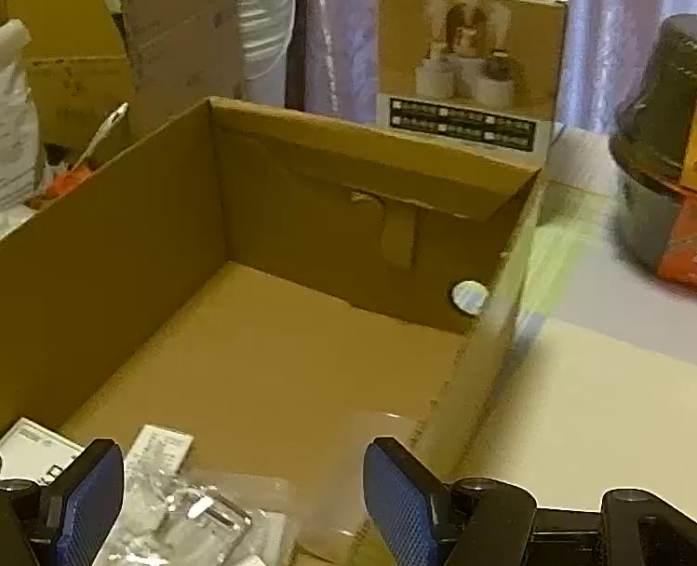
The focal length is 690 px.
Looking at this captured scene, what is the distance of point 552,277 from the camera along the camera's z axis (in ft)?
1.570

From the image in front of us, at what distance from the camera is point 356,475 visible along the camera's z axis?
0.351 metres

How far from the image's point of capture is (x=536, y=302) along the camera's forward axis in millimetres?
459

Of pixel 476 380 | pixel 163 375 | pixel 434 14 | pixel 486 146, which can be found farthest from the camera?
pixel 486 146

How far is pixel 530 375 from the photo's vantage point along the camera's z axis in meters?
0.409

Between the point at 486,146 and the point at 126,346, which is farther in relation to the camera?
the point at 486,146

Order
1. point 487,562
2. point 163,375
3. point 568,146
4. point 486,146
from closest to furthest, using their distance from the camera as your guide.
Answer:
1. point 487,562
2. point 163,375
3. point 486,146
4. point 568,146

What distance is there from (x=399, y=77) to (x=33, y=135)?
735mm

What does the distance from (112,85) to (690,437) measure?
0.965m

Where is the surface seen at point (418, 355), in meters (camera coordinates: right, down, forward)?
(0.042, 0.043, 0.418)

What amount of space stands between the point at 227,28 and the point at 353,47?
16.55 inches

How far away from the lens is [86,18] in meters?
0.963

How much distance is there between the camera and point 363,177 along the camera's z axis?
390 millimetres

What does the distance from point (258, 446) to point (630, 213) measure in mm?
303

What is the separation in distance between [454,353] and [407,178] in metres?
0.112

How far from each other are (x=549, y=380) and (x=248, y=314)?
19.4cm

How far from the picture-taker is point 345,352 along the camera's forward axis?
1.381 ft

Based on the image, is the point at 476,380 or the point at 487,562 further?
the point at 476,380

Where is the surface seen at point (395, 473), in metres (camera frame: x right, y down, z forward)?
(0.008, 0.031, 0.113)

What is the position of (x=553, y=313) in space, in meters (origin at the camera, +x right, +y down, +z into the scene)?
(0.137, 0.020, 0.450)

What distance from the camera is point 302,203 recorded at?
0.423 meters

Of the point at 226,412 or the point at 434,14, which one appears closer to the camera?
the point at 226,412

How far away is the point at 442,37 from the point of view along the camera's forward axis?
1.478 ft
